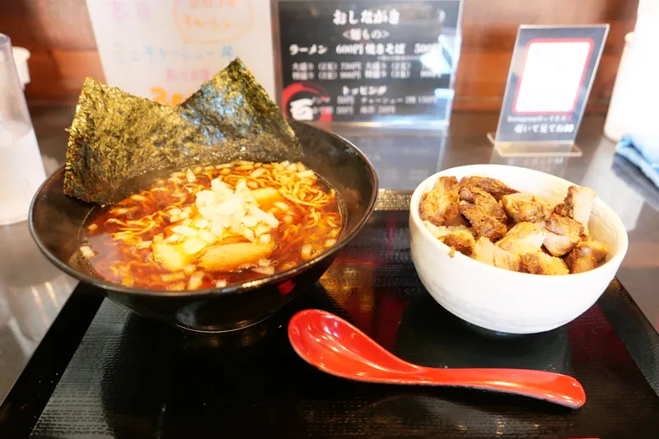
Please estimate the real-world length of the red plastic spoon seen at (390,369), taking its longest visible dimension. I make the red plastic spoon seen at (390,369) about 178 mm.
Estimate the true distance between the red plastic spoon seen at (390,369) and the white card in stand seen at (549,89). 316 mm or so.
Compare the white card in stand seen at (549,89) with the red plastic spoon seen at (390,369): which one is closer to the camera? It's the red plastic spoon.
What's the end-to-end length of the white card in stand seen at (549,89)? Roughly 121 mm at its longest.
